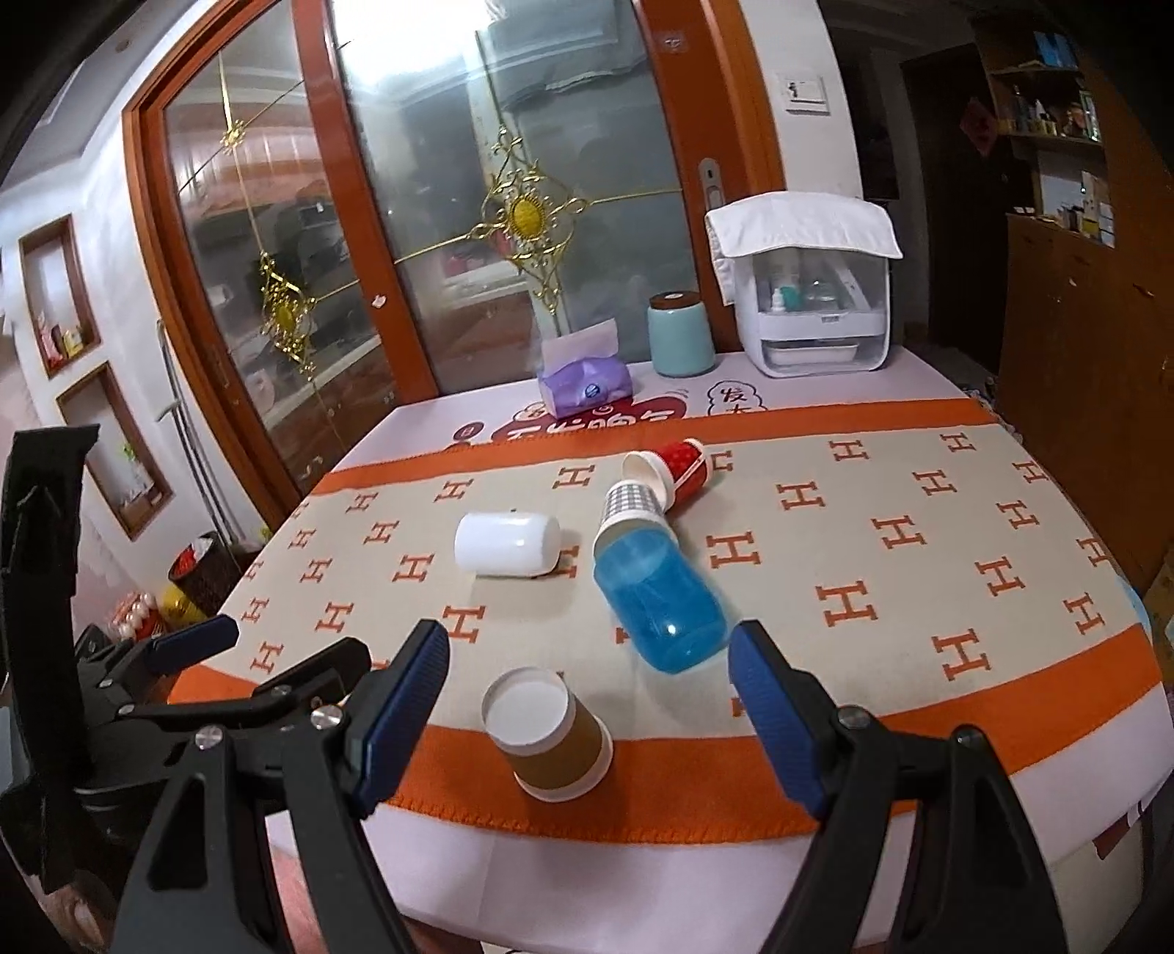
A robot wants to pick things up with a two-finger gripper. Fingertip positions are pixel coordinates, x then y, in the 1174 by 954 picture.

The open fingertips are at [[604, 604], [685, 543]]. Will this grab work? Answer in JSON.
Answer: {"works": true}

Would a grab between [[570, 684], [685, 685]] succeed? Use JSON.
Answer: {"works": false, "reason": "misses"}

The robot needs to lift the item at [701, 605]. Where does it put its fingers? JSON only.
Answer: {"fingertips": [[592, 533], [679, 528]]}

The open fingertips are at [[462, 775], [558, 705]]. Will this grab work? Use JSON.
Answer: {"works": false, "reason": "finger_hits_object"}

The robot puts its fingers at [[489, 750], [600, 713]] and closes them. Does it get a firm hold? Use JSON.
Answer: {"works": true}

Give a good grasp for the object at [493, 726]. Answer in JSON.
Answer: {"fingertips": [[492, 768], [594, 697]]}

